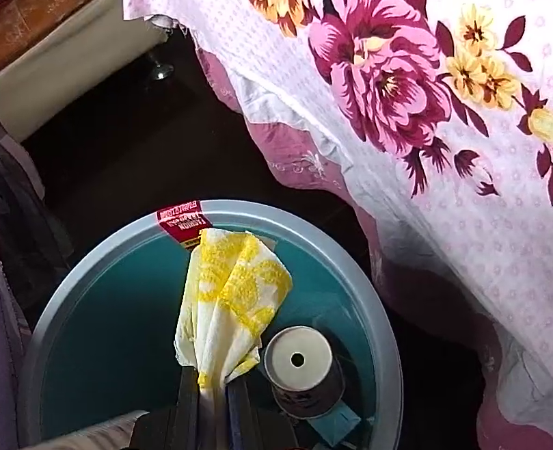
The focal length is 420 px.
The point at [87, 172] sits 1037 mm from the camera.
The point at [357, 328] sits 218 mm from the camera.
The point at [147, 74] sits 1171 mm from the camera.
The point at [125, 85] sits 1183 mm from the camera.
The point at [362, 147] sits 316 mm from the camera.
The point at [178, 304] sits 319 mm from the camera.
